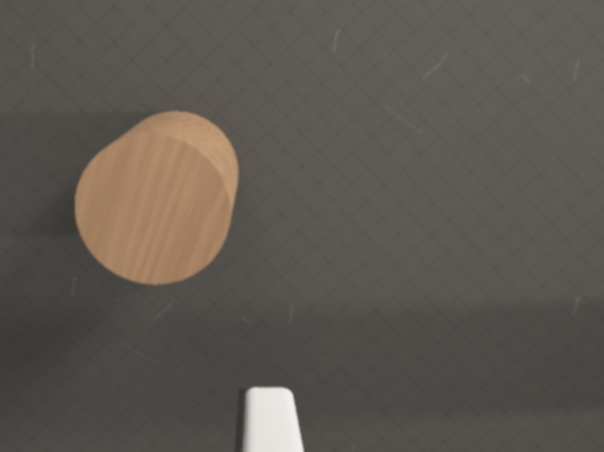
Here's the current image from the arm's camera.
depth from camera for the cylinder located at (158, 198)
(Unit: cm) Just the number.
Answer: 19.9
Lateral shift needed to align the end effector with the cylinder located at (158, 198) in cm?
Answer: 0.1 to the right
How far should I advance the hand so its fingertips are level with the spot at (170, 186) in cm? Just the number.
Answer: 10.5
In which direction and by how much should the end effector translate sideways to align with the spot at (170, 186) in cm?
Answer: 0.5 to the right
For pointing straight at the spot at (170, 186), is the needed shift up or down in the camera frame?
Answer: up
